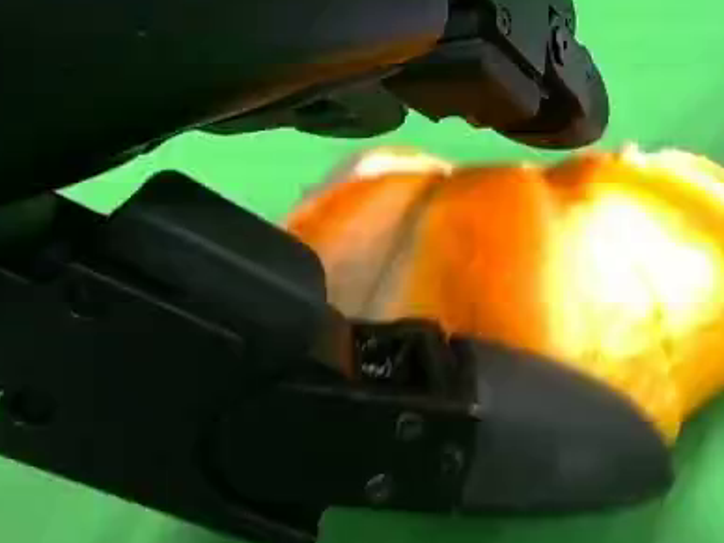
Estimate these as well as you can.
point column 69, row 463 distance to camera:
8 cm
point column 250, row 474 distance to camera:
8 cm
point column 389, row 424 distance to camera:
8 cm
point column 60, row 420 distance to camera:
8 cm
point column 650, row 34 distance to camera:
29 cm
point column 97, row 523 distance to camera:
16 cm
point column 290, row 372 depth (from camera):
8 cm
